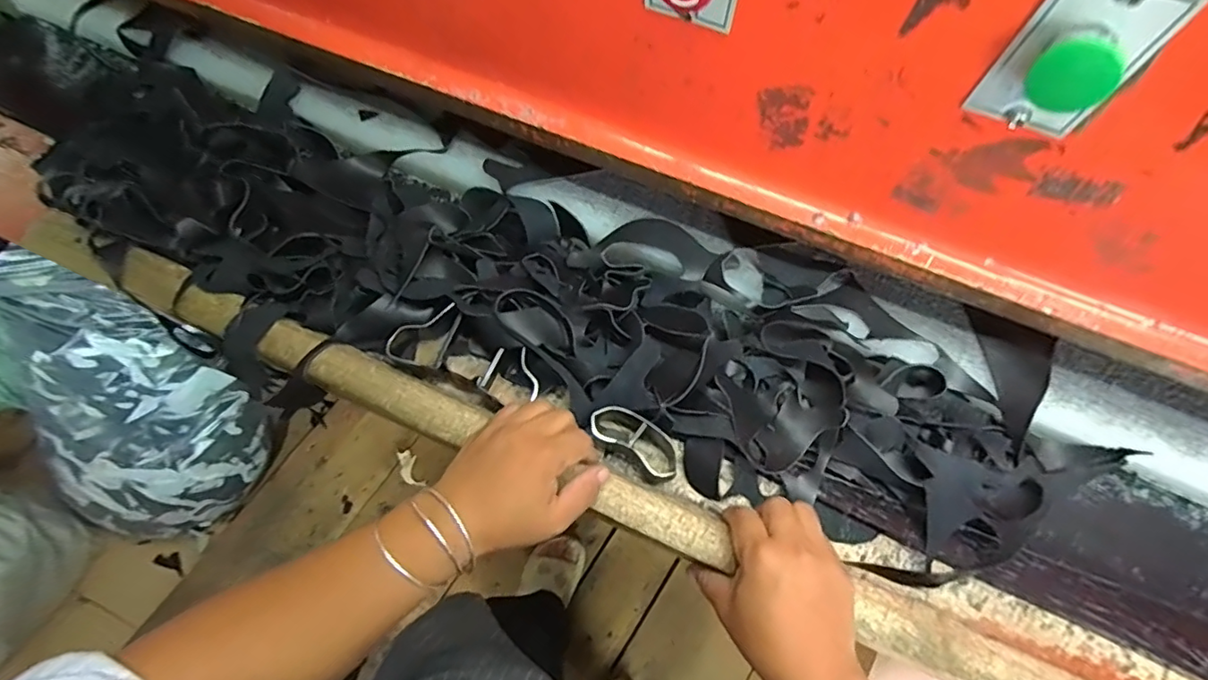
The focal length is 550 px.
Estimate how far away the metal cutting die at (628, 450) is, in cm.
45.8
